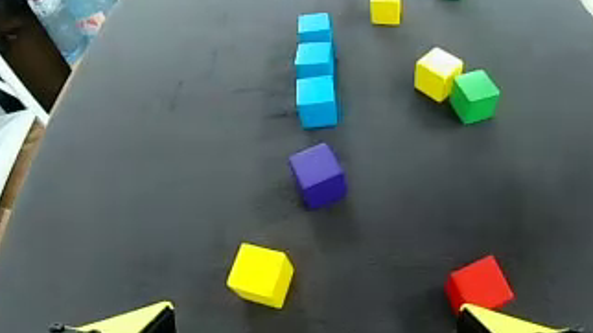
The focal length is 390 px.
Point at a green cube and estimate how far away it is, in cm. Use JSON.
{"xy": [474, 96], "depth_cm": 28.5}
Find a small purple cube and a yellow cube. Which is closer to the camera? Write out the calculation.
Small purple cube: at (319, 173), depth ≈ 26.5 cm
Yellow cube: at (262, 271), depth ≈ 23.1 cm
Depths: 23.1 < 26.5
Closer to the camera: yellow cube
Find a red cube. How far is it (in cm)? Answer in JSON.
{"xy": [477, 284], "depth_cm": 20.8}
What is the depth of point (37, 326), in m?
0.250
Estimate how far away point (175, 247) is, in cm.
28.0
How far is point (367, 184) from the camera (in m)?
0.288
